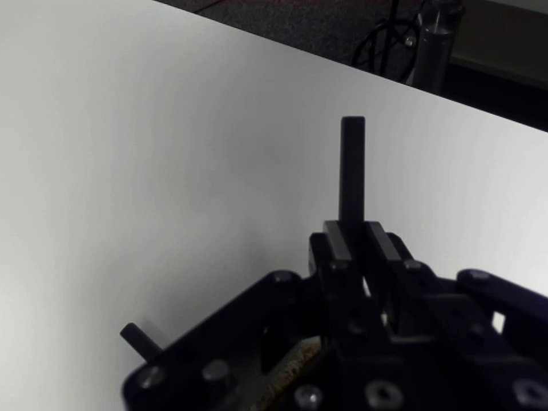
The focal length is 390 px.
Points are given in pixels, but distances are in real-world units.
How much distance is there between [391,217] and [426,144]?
0.219 feet

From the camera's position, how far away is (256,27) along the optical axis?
1.429 m

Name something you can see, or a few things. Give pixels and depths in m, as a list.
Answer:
- black utensil handle (352, 172): 0.165 m

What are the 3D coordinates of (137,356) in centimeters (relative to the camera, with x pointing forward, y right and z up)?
(29.3, -10.2, -11.3)

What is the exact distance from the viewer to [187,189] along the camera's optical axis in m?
0.337

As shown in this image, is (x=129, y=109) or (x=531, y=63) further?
(x=531, y=63)

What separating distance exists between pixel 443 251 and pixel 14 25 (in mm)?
534

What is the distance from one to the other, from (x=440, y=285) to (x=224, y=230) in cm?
21.9

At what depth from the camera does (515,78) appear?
63.8 centimetres

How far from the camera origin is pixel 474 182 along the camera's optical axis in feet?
0.941

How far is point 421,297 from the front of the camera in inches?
4.10

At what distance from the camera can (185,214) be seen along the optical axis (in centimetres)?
32.8

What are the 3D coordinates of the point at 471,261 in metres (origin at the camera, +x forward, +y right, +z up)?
(0.267, 0.136, -0.039)

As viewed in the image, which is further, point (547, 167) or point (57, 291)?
point (57, 291)

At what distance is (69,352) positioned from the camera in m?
0.305

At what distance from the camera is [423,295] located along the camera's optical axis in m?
0.107

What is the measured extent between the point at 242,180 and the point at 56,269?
0.576 feet

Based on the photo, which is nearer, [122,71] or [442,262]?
[442,262]
